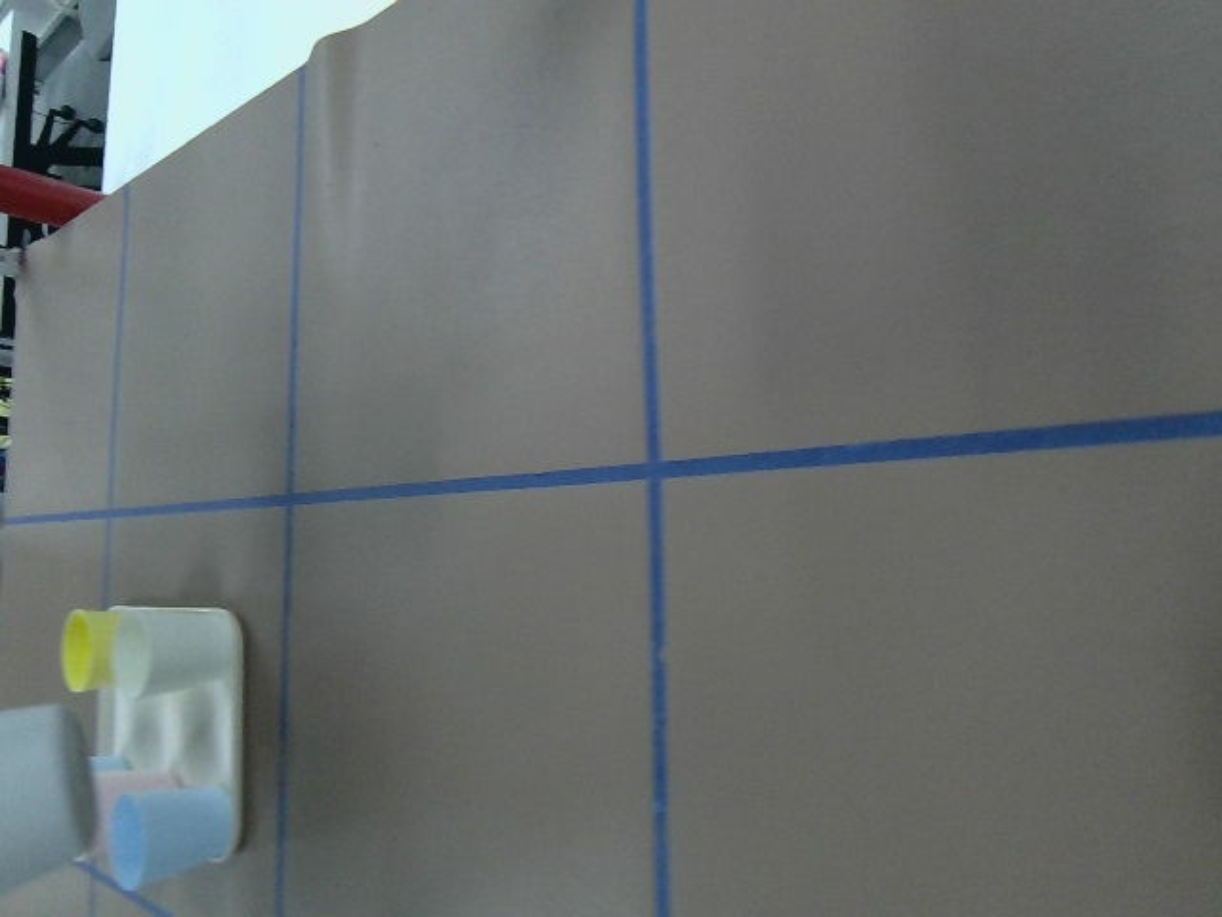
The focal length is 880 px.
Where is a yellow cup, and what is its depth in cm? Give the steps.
Pixel: (86, 640)
Edges: (84, 689), (93, 611)
Size in pixels = sqrt((93 - 84)^2 + (689 - 611)^2) = 79 px
Actual size ≈ 6.4 cm
Depth = focal length * actual size / size in pixels = 880 * 6.4 / 79 = 71.3 cm
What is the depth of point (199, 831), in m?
0.72
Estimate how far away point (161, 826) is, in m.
0.70
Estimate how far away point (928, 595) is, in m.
0.42
